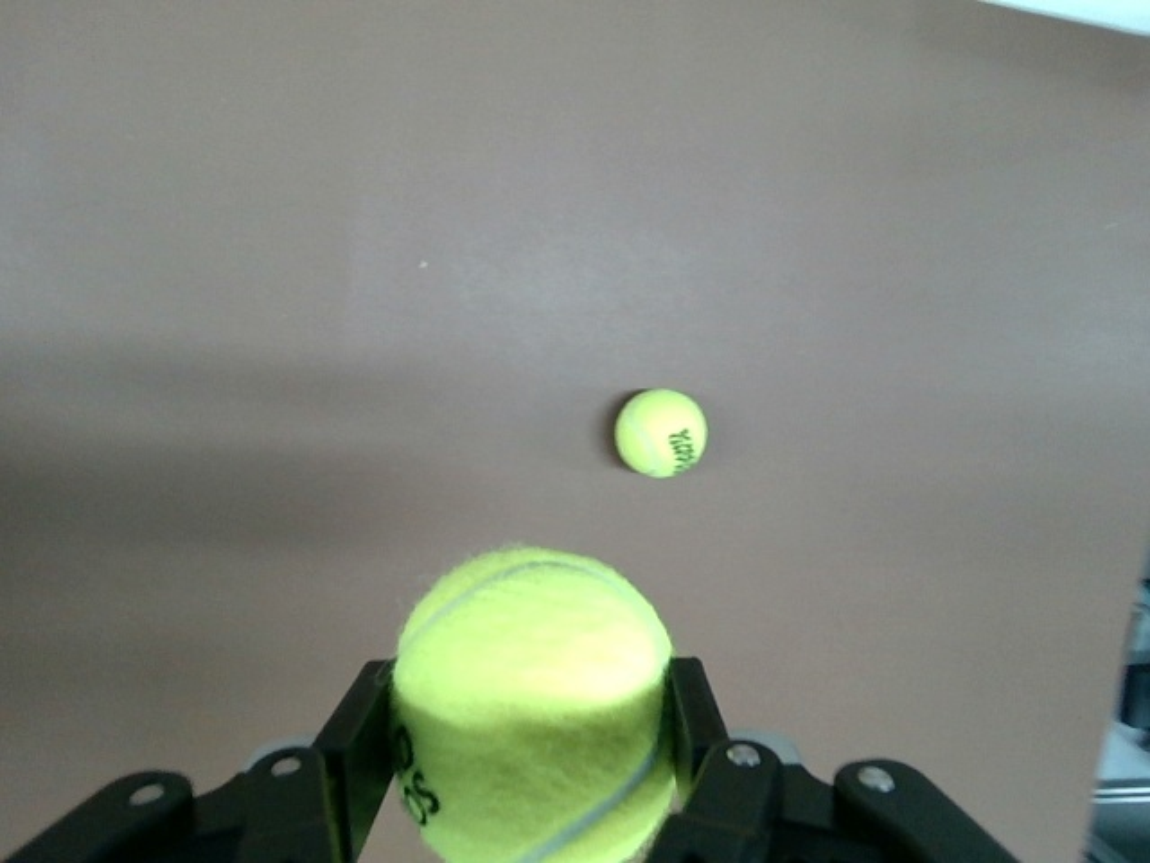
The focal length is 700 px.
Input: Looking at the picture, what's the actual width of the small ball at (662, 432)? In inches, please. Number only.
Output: 2.7
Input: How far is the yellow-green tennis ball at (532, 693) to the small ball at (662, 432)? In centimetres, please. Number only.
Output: 38.9
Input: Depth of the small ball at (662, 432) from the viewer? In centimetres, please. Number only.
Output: 50.7
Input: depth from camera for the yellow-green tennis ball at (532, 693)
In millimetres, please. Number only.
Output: 127
